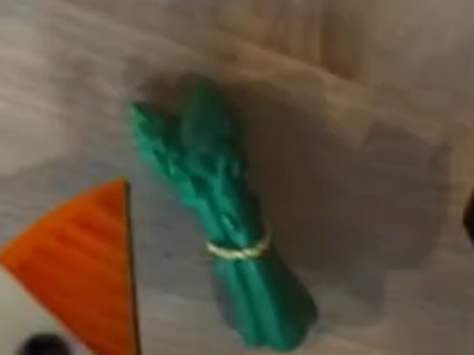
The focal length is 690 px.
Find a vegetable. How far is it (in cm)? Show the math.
Position in the image: (221, 214)
Endpoints: (175, 108), (288, 351)
Size in the image = sqrt((288 - 175)**2 + (351 - 108)**2) = 268 px
Physical size ~ 8.9 cm
Depth = focal length * physical size / size in the image = 690 * 8.9 / 268 = 22.9 cm
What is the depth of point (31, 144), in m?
0.22
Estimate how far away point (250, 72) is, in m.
0.23
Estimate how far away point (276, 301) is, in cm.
22.2
